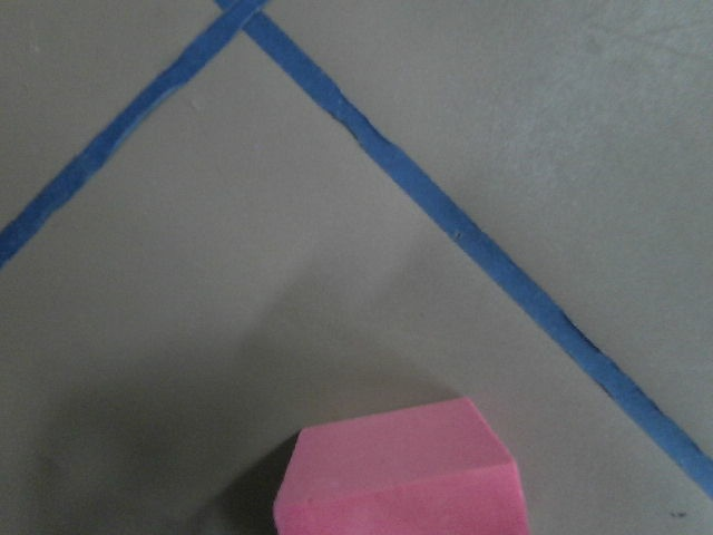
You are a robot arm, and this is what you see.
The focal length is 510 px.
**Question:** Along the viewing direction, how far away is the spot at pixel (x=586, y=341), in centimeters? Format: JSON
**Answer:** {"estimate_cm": 18.4}

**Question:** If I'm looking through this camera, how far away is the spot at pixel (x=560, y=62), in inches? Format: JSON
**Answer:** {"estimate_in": 7.2}

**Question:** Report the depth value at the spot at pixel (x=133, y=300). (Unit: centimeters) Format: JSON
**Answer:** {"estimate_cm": 18.9}

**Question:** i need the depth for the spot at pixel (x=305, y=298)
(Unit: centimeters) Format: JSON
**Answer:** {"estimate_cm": 18.7}

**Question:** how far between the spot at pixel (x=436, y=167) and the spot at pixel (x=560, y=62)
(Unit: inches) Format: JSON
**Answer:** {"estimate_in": 2.3}

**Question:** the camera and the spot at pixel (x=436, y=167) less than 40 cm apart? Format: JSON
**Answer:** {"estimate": true}

